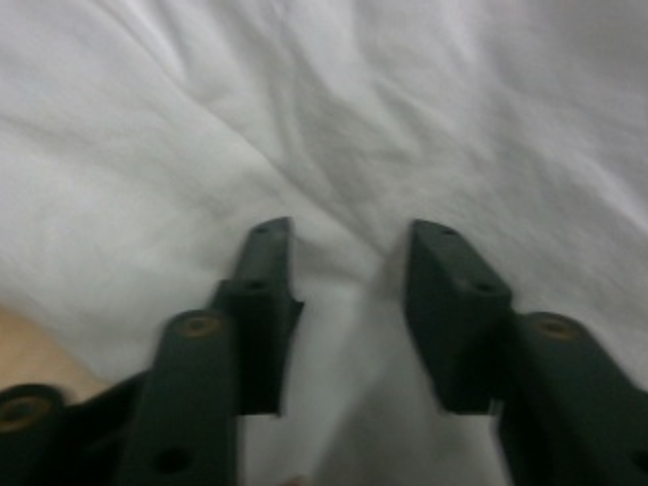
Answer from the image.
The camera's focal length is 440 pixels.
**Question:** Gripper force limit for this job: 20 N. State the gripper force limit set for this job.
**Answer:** The gripper force limit is 20 N.

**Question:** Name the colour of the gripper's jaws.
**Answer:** The gripper's jaws are black.

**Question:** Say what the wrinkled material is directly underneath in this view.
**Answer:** The gripper's jaws

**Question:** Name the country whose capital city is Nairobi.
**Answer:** Kenya

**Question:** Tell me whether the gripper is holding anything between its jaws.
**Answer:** No, nothing is held between the gripper's jaws.

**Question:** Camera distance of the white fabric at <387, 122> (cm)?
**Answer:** approx. 14.6 cm

